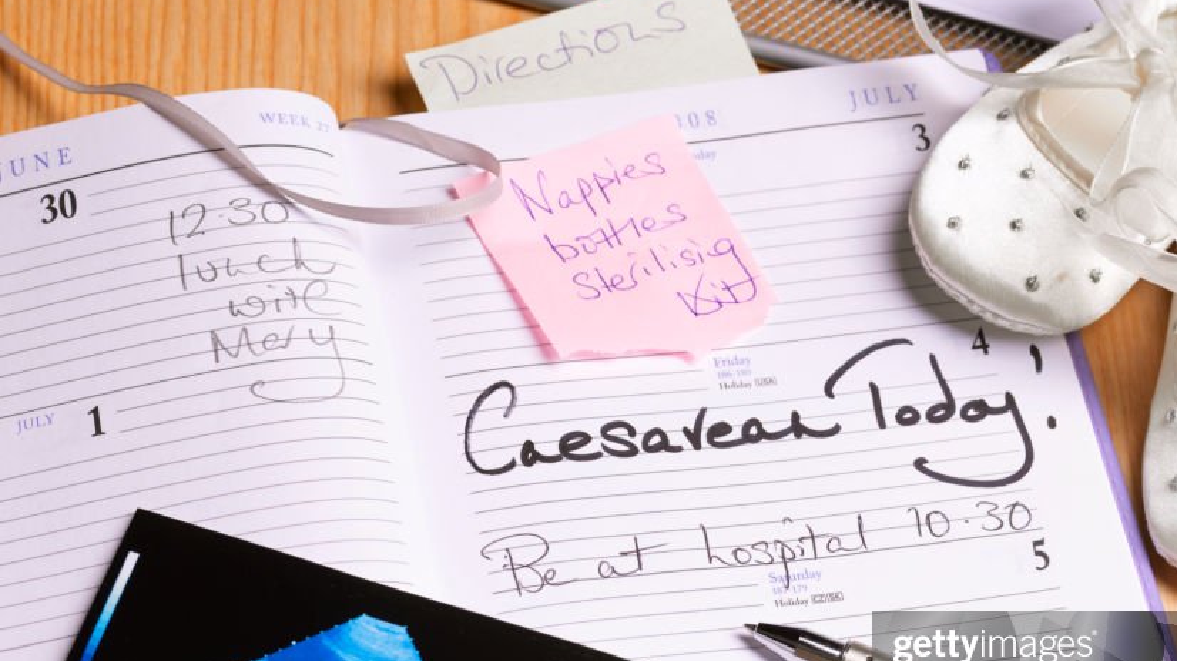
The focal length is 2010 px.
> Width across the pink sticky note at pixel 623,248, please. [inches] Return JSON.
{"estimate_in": 2.2}
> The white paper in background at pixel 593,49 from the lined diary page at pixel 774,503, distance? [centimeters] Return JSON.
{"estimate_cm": 12.0}
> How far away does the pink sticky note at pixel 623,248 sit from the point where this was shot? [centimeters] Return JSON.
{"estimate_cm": 44.9}
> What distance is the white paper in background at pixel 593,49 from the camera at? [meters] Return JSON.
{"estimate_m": 0.468}
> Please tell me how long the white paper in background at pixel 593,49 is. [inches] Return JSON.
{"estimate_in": 3.0}
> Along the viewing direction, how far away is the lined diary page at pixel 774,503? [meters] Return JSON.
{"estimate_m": 0.429}
